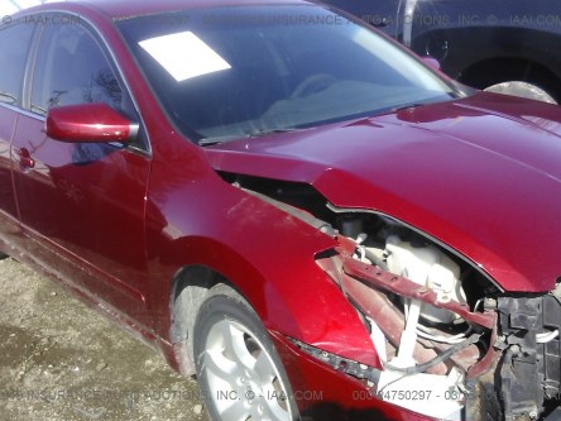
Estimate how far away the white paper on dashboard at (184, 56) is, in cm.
283.3
